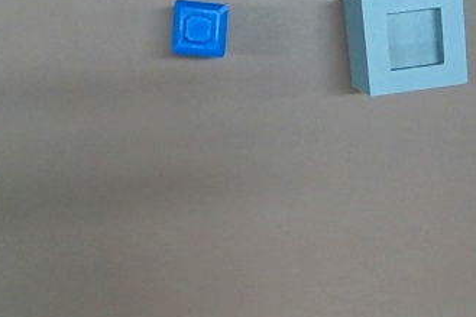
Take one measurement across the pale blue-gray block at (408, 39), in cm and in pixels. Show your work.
Real size ≈ 10.3 cm
Edge pixels: (349, 46), (463, 33)
Size in the image = √((463 − 349)² + (46 − 33)²) = 115 px
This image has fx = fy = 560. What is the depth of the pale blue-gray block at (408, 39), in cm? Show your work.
Distance = focal length × real size / size in the image = 560 × 10.3 / 115 = 50.2 cm
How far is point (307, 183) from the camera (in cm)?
58.7
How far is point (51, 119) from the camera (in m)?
0.548
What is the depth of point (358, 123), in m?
0.580
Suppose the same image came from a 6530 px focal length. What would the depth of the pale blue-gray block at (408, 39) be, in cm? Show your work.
Distance = focal length × real size / size in the image = 6530 × 10.3 / 115 = 584.9 cm
